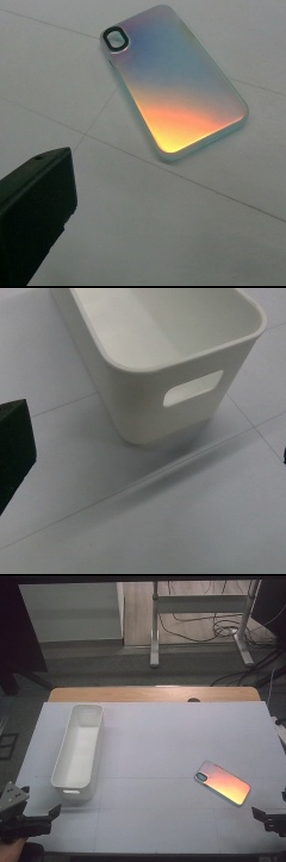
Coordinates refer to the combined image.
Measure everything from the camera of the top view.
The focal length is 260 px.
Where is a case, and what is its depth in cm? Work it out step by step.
Location: (174, 81)
Opposite edges: (131, 100), (211, 58)
Span in the image = sqrt((211 - 131)^2 + (100 - 58)^2) = 90 px
True span: about 7.9 cm
Distance from the camera = focal length * true span / span in the image = 260 * 7.9 / 90 = 22.8 cm
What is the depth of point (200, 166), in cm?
18.7
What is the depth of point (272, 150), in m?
0.186
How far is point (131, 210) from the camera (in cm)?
17.8
